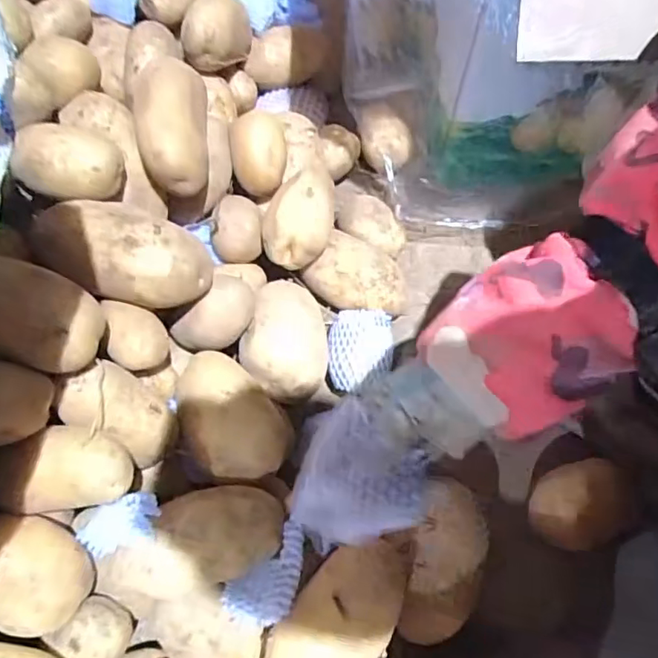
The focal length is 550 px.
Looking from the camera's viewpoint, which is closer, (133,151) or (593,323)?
(593,323)

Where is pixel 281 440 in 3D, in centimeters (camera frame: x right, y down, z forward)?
(-4.1, 9.7, 47.6)

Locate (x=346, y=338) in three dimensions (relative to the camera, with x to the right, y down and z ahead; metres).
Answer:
(0.018, 0.010, 0.572)

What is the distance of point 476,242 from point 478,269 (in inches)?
1.65

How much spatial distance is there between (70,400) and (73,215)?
156 millimetres

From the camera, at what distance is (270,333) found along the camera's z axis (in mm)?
545

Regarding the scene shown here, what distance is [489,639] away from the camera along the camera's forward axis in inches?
19.17

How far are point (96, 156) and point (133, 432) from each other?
23.9 cm

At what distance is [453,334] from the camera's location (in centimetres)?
35.7

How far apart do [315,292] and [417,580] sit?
31.6 centimetres

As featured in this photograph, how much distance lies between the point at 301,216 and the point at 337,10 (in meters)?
0.46

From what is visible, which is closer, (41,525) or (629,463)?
(41,525)

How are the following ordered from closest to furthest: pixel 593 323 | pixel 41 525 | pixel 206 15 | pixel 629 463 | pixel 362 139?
pixel 593 323, pixel 41 525, pixel 629 463, pixel 206 15, pixel 362 139

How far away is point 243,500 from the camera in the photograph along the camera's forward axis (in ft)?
1.45

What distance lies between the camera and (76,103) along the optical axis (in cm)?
52.6

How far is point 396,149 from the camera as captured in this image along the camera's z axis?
0.71 meters

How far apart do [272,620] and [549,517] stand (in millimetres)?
272

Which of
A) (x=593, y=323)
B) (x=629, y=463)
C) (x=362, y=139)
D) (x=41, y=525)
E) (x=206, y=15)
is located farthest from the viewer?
(x=362, y=139)

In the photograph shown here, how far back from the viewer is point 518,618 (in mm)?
493

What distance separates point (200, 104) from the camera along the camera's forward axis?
0.54 m

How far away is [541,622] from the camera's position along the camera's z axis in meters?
0.49

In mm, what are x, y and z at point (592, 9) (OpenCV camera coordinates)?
(221, -268, 462)

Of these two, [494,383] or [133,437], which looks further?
[133,437]
